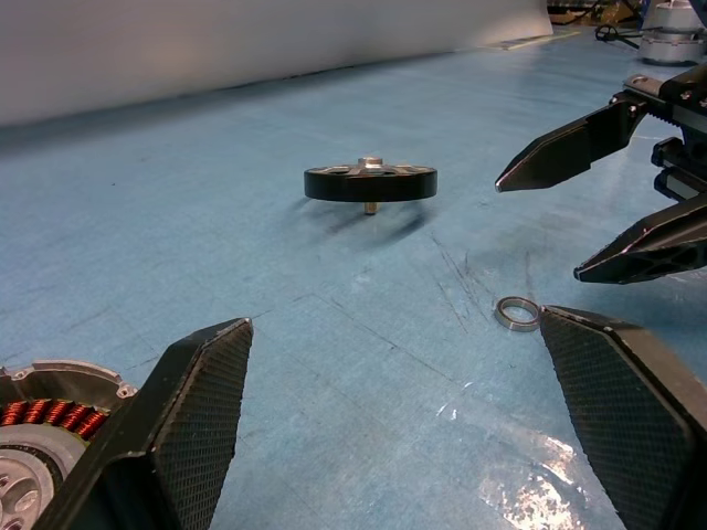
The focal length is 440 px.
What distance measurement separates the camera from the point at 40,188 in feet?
1.079

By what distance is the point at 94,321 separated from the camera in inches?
8.09

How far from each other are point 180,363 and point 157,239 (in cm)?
21.4

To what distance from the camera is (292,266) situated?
0.785ft

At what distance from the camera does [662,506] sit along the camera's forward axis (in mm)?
64

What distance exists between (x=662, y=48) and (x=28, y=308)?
0.925 m

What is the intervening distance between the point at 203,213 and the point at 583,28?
3.956ft

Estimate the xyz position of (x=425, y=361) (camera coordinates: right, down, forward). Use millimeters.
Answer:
(30, 38, 185)

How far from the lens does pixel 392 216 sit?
28.2 cm

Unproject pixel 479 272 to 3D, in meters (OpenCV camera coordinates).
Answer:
(0.068, 0.000, 0.234)

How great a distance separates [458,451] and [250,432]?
7.4cm

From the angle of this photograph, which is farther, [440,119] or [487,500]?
[440,119]

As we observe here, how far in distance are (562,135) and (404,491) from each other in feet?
0.602

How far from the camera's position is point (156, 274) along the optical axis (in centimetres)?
23.6

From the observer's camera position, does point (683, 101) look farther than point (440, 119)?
No

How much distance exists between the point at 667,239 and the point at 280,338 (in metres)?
0.156

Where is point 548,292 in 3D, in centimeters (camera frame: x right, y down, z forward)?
(9.8, 1.0, 21.8)

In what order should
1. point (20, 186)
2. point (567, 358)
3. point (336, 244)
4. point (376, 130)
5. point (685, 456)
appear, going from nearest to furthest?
point (685, 456), point (567, 358), point (336, 244), point (20, 186), point (376, 130)

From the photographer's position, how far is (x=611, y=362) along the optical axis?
0.249 ft

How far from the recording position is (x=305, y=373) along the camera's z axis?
0.178 m

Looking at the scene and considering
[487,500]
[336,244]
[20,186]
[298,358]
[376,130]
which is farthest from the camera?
[376,130]

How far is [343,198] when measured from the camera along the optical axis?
10.12 inches

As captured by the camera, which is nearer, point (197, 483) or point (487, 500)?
point (197, 483)
